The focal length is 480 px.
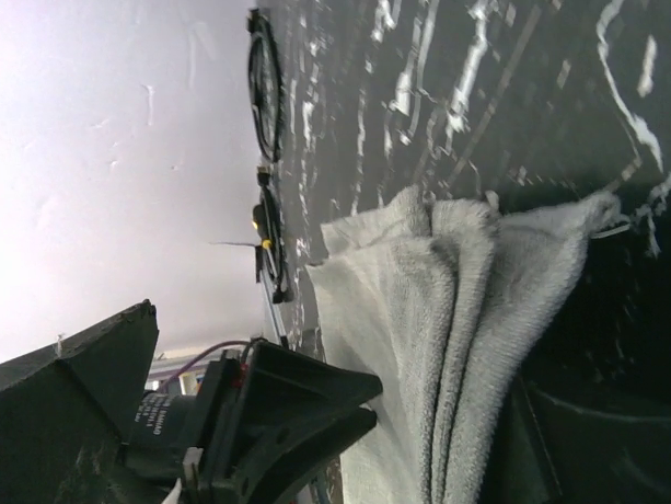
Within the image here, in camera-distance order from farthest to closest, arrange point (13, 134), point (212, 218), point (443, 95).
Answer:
1. point (212, 218)
2. point (13, 134)
3. point (443, 95)

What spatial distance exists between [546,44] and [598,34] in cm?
1.7

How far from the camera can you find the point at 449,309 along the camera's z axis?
11.9cm

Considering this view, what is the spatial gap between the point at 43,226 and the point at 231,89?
1.121 ft

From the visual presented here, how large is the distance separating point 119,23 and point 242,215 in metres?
0.321

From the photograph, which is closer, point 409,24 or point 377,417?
point 409,24

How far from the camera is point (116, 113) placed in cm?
60.0

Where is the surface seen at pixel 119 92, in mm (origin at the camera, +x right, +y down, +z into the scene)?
(-274, -202, 586)

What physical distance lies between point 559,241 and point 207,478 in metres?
0.174

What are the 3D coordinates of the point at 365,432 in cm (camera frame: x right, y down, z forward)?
(1.8, 11.3, 29.6)

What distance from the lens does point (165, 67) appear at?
0.584m

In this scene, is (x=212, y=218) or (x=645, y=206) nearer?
(x=645, y=206)

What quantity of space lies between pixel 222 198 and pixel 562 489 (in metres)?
0.703

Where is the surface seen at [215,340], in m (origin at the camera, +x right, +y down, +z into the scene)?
(-0.242, 0.176, 0.936)

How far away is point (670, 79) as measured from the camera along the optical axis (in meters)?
0.101

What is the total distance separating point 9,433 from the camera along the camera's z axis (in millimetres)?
73

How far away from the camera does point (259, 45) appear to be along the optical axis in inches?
21.52

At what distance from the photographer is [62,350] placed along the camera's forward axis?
9.9 cm

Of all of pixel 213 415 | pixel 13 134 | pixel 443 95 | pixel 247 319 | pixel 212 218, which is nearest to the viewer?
pixel 443 95

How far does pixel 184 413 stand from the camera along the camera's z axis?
24.7 centimetres

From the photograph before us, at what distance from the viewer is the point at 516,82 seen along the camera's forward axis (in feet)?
0.480

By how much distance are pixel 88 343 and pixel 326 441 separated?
0.681 feet

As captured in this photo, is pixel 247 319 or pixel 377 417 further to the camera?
pixel 247 319
